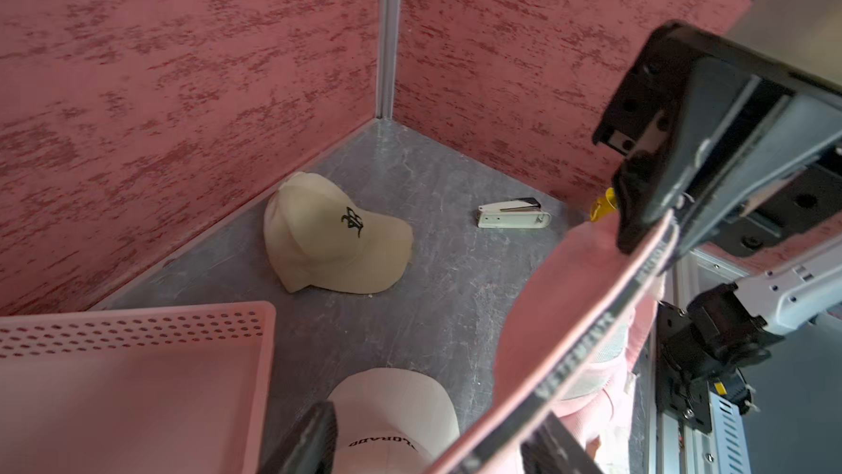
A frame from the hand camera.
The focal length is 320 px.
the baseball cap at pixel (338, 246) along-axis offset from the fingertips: 36.7 cm
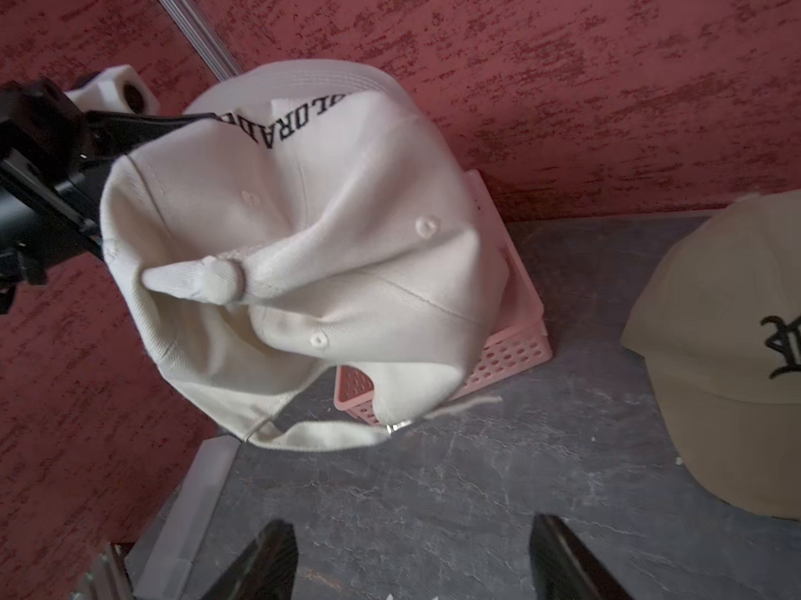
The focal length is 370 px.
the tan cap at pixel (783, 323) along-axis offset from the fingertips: 17.5 cm
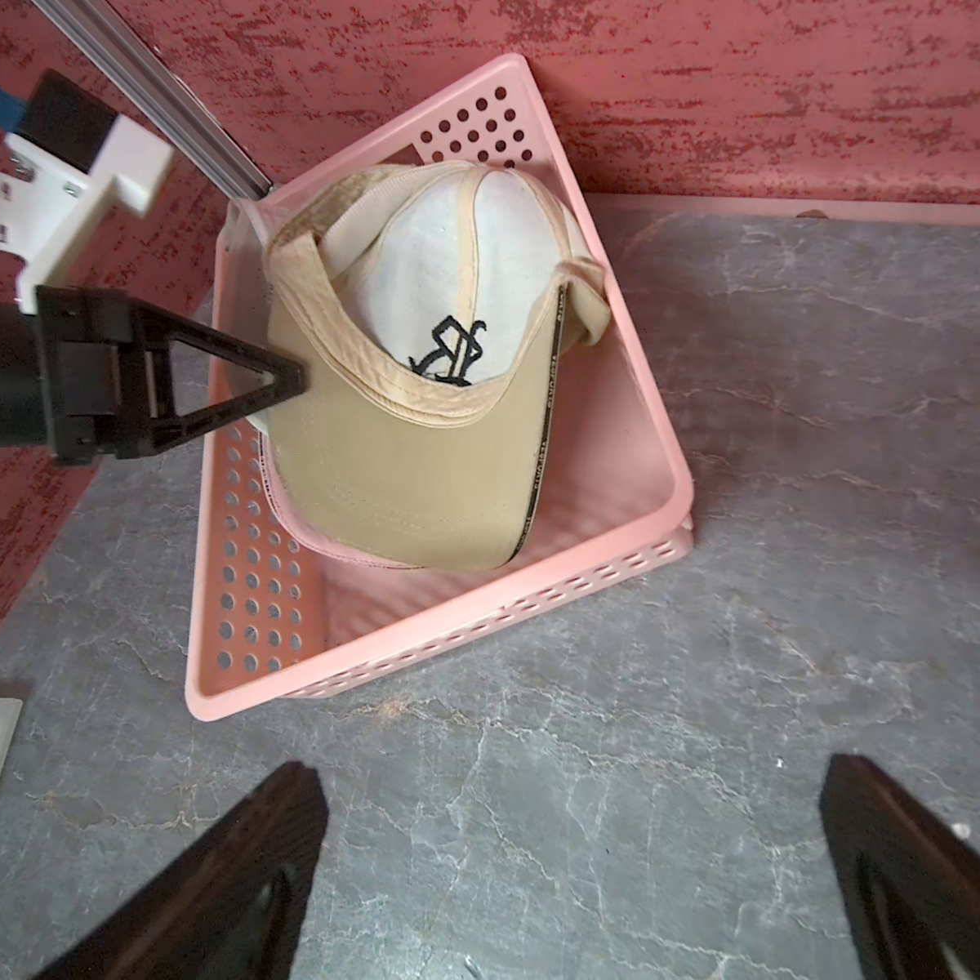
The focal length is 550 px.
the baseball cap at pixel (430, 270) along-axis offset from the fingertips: 28.5 cm
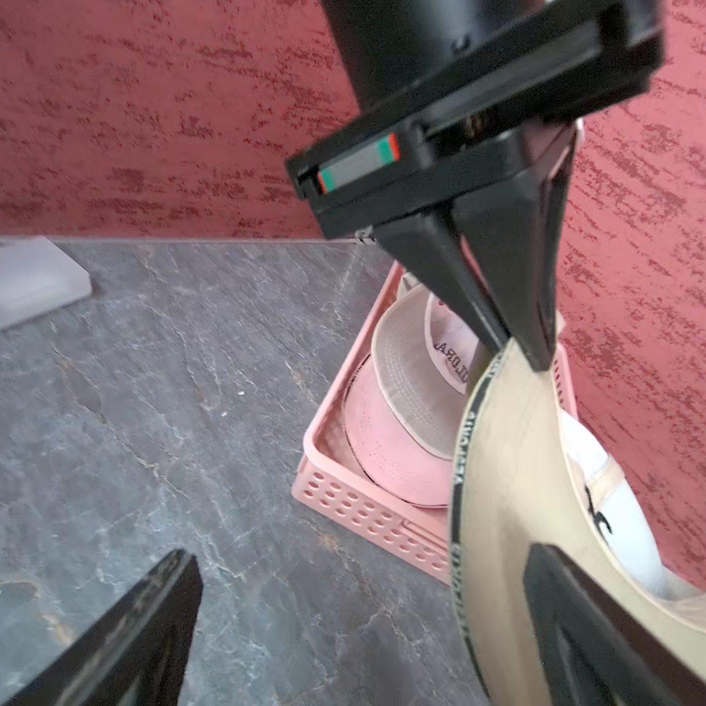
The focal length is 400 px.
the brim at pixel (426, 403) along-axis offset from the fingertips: 28.5 cm
